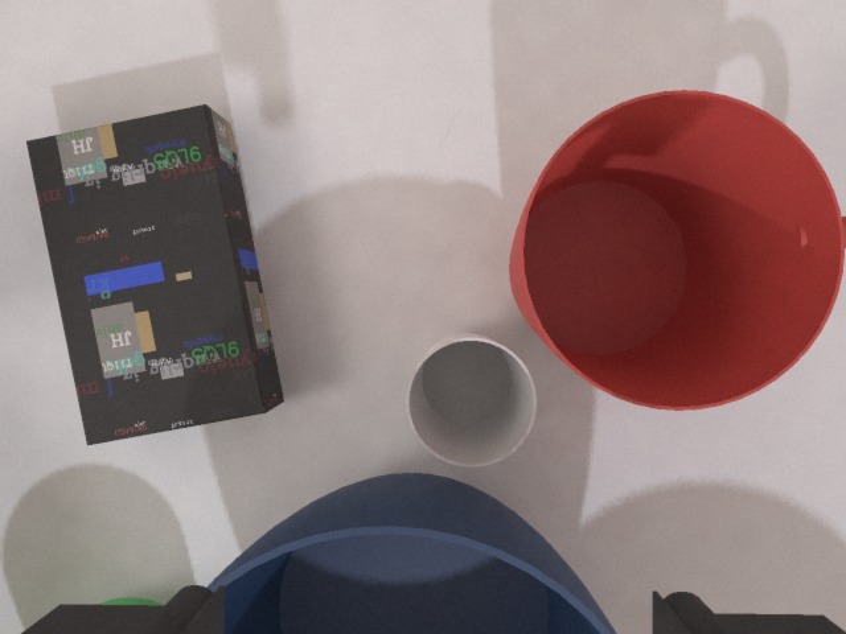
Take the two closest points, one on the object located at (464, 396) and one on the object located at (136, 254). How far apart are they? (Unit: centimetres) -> 6
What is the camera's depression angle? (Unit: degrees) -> 87
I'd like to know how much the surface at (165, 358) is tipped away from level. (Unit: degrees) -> 0
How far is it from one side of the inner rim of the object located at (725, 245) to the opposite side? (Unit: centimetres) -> 9
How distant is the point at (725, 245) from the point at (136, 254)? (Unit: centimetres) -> 23
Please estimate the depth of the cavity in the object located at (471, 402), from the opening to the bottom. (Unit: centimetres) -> 6
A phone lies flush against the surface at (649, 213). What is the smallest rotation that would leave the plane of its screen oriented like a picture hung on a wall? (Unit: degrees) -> 90
